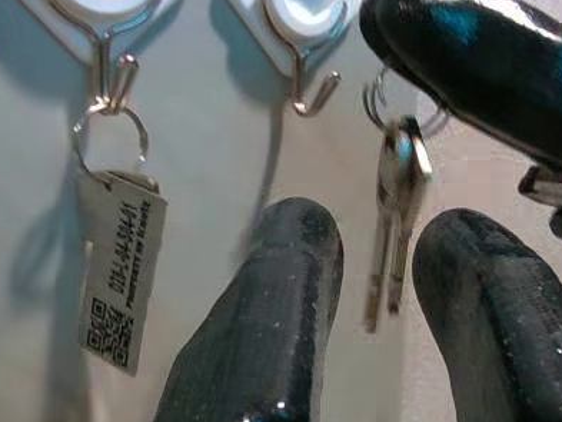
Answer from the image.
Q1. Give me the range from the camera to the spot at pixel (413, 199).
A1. 0.149 metres.

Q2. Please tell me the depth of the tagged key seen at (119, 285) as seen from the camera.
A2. 0.160 metres.

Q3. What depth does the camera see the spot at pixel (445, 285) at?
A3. 0.088 metres.

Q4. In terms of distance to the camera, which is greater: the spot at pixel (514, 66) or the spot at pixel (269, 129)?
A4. The spot at pixel (269, 129).

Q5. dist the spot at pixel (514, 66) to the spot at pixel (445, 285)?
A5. 0.066 metres.

